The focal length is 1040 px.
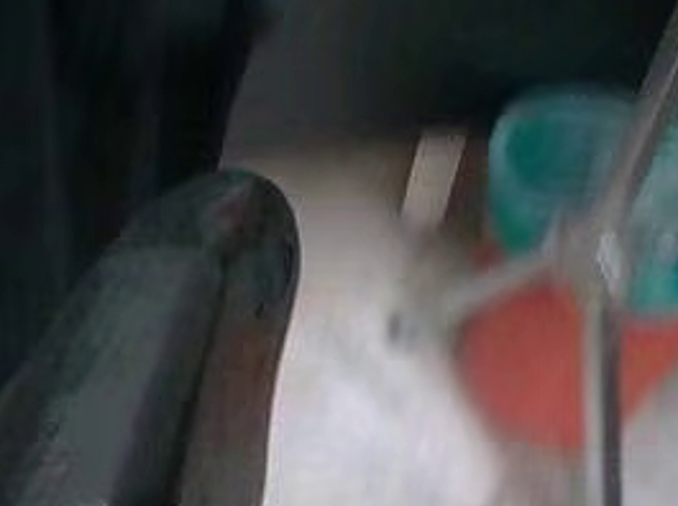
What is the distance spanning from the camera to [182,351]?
0.066 m

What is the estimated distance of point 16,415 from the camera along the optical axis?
0.209 feet

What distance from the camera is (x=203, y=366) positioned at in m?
0.066

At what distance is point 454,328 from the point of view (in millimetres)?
1056

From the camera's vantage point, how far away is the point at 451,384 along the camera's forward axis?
1.050 metres

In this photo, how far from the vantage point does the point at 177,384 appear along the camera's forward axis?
0.064 metres

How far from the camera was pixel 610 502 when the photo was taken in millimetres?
770

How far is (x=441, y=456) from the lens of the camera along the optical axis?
0.988 metres

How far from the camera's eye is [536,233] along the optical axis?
0.817m
